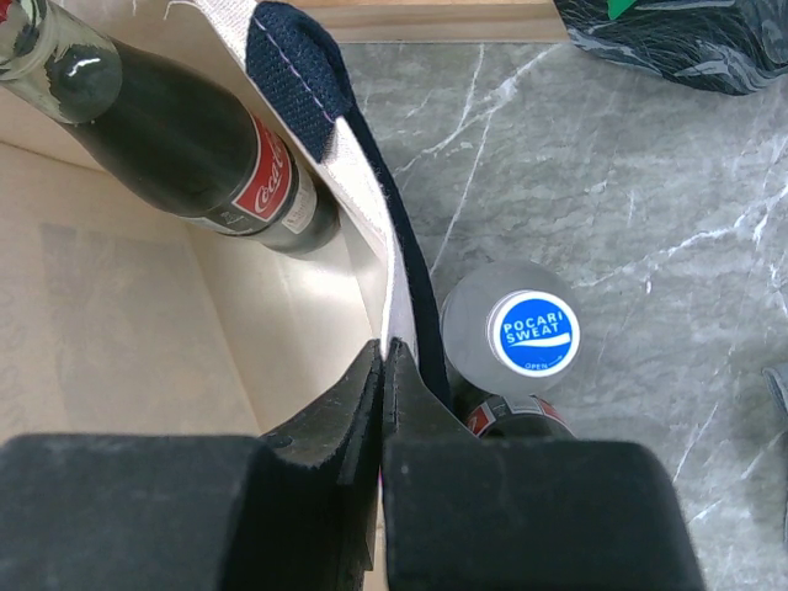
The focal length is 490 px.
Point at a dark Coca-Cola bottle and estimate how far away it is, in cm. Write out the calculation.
Pixel: (179, 140)
Opposite edges: (127, 186), (193, 72)
Size in the image = √((193 − 127)² + (186 − 72)²) = 132 px
Physical size ≈ 5.1 cm
Distance = focal length × physical size / size in the image = 490 × 5.1 / 132 = 18.9 cm
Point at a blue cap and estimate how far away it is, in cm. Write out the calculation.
Pixel: (532, 325)
Opposite edges: (488, 334), (579, 334)
Size in the image = 579 − 488 = 91 px
Physical size ≈ 3.1 cm
Distance = focal length × physical size / size in the image = 490 × 3.1 / 91 = 16.7 cm
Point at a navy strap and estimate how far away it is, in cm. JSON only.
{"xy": [297, 68], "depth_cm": 13.0}
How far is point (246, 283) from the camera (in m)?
0.382
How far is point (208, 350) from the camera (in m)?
0.359
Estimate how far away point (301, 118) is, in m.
0.137
